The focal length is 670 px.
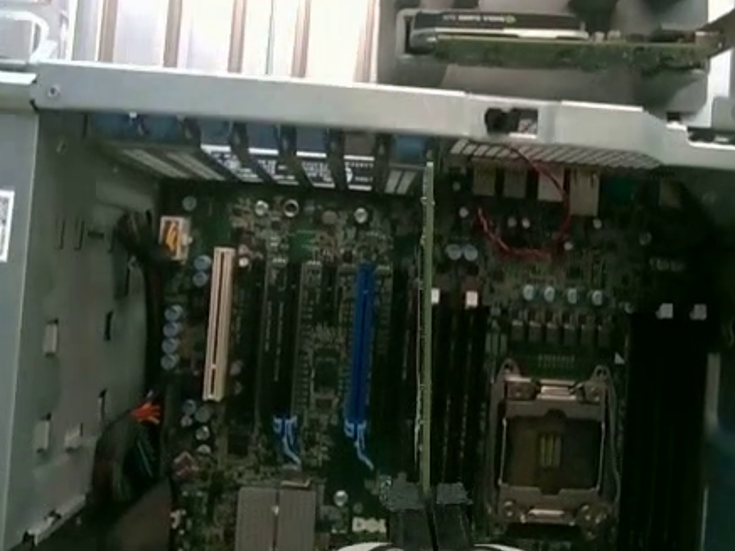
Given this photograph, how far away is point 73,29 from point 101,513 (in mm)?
284

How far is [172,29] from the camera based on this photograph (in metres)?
0.41

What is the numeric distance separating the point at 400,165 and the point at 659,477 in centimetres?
25.3

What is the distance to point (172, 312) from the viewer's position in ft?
1.25

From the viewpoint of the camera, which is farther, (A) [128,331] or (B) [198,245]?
(B) [198,245]

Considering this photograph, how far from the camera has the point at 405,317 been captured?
0.39m

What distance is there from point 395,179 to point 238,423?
17.2 centimetres

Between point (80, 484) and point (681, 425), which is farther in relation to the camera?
point (681, 425)

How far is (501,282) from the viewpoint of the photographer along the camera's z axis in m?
0.39

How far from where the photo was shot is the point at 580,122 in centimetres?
24.1

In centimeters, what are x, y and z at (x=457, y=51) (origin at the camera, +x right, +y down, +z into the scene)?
(4.8, -12.0, 34.9)

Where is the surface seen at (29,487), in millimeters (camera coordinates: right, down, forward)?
(-130, 82, 261)

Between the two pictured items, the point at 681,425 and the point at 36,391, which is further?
the point at 681,425

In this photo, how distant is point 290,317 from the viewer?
38.9 centimetres

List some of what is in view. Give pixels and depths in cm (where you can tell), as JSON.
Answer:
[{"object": "ram", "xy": [427, 336]}, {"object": "socket", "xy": [547, 452], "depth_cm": 38.8}]

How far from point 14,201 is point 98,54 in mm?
198

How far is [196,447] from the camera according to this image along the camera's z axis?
38.9cm

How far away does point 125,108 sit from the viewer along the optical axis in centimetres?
24.0
